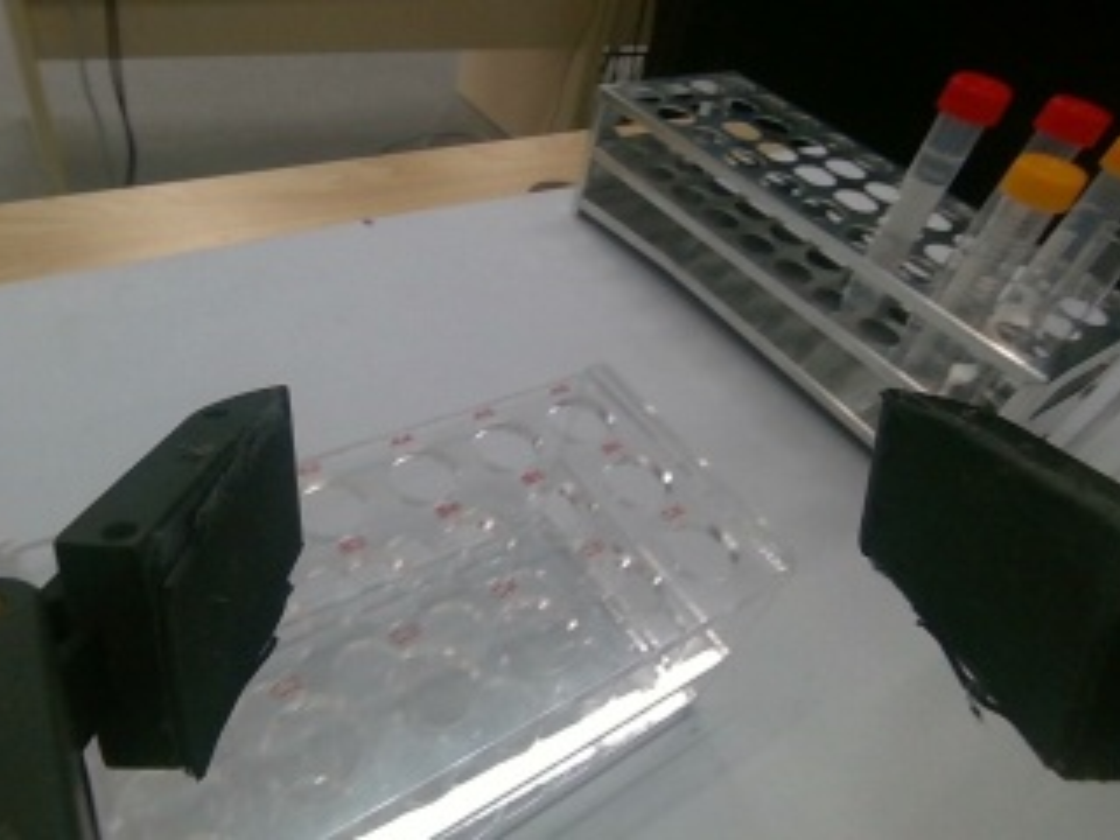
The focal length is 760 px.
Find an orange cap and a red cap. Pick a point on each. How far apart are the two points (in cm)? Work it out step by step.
Orange cap: at (1041, 183), depth ≈ 24.1 cm
Red cap: at (974, 96), depth ≈ 27.0 cm
Gap in the image plane ≈ 4.1 cm
Depth gap = 27.0 − 24.1 = 2.9 cm
Total distance = √(gap in the image plane² + depth gap²) = √(4.1² + 2.9²) = 5.0 cm
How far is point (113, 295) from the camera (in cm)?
31.8
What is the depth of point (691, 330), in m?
0.37
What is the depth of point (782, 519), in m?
0.29
